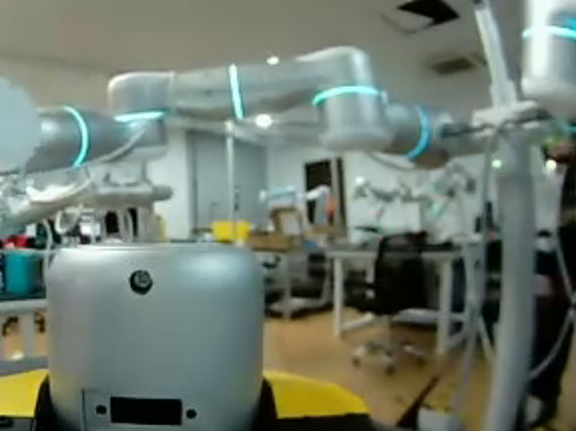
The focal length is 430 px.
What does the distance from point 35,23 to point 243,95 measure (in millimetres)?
2898

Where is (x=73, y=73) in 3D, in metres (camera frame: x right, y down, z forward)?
(-2.056, -1.425, 3.629)

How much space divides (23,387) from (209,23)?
11.402 ft

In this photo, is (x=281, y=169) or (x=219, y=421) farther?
(x=281, y=169)

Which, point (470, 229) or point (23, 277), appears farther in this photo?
point (470, 229)

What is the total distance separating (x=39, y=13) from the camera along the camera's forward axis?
249.3cm

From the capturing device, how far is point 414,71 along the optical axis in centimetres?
446.5

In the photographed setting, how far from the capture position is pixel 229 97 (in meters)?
0.77

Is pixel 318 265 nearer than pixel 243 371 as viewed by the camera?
No

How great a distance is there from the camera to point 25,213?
141.1 centimetres

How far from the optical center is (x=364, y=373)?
2599 mm

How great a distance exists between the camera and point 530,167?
0.90 m

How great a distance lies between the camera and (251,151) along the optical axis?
18.281ft

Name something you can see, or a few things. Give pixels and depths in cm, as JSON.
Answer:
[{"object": "probe", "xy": [155, 361], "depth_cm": 7.6}]

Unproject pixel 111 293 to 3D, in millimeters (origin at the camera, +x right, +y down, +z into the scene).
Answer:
(-33, 15, 76)

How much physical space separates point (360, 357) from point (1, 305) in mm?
2328

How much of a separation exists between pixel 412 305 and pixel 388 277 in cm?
32.9

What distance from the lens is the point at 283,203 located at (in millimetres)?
5057
